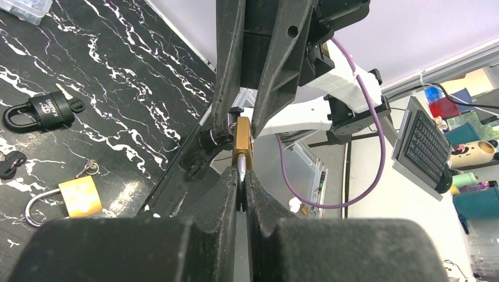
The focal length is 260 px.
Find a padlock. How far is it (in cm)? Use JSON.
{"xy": [50, 108], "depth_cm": 42.4}
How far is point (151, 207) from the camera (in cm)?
51.9
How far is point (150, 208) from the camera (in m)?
0.519
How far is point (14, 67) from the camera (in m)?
0.428
